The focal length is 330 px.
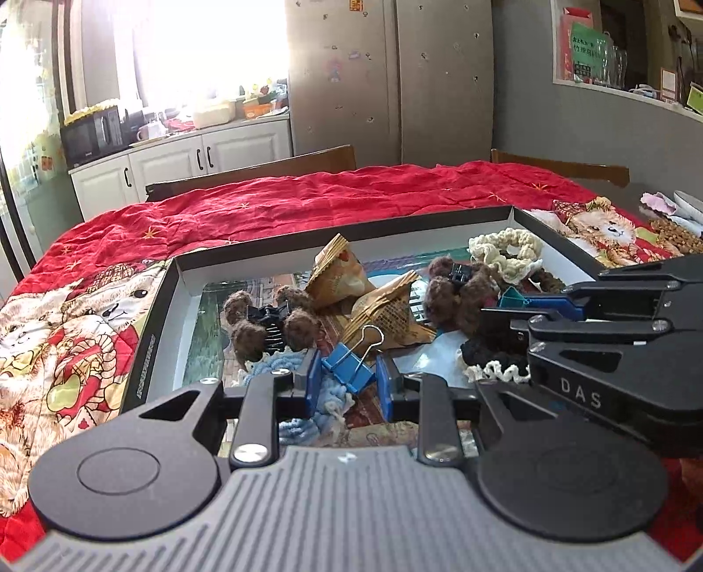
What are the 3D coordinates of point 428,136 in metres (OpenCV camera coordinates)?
(0.344, -0.615, 1.286)

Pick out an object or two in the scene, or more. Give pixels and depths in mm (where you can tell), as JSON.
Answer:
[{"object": "red quilted cloth", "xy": [308, 197]}, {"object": "shallow box tray", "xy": [175, 281], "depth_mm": 230}]

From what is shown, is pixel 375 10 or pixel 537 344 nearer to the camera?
pixel 537 344

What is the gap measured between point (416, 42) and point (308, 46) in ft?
1.441

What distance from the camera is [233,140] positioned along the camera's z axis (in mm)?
1486

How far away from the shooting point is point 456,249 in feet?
0.931

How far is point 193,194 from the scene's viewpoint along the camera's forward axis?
0.460 m

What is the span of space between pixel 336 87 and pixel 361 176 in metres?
0.882

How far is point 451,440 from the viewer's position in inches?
2.54

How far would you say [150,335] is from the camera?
0.169 meters

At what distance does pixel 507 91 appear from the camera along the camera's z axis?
1192 mm

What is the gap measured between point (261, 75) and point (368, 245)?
181.1 centimetres

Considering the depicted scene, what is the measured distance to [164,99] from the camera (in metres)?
1.644

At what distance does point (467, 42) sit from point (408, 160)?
2.066 ft

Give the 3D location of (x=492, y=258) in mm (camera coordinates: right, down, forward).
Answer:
(103, -15, 217)

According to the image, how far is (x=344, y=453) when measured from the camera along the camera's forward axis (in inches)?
2.41

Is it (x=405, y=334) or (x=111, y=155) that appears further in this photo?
(x=111, y=155)

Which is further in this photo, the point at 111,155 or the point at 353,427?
the point at 111,155
